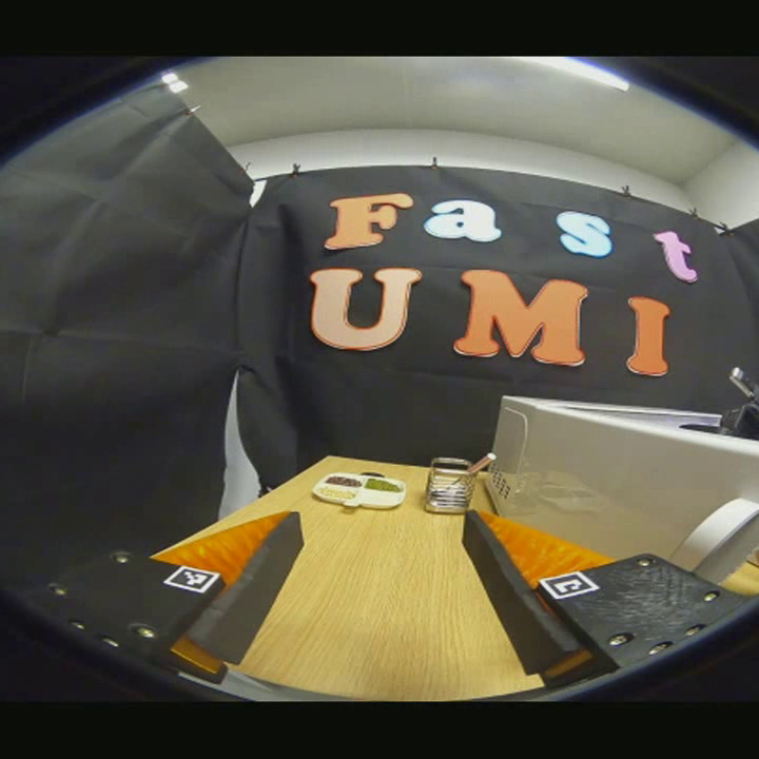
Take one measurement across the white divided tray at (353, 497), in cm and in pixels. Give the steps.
Real size ≈ 17.0 cm
Opposite edges: (316, 485), (405, 496)
Size in the image = sqrt((405 - 316)^2 + (496 - 485)^2) = 90 px
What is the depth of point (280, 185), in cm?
110.7
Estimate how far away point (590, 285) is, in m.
0.840
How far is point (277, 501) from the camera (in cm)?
51.8
